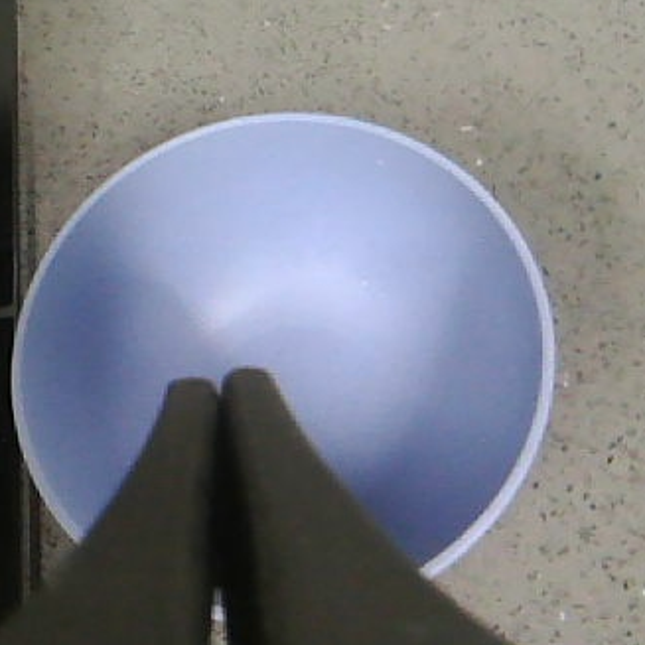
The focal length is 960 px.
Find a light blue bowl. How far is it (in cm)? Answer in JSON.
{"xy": [310, 249], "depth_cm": 34.1}
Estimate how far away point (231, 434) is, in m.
0.096
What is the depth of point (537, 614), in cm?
28.6
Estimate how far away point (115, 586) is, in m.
0.072
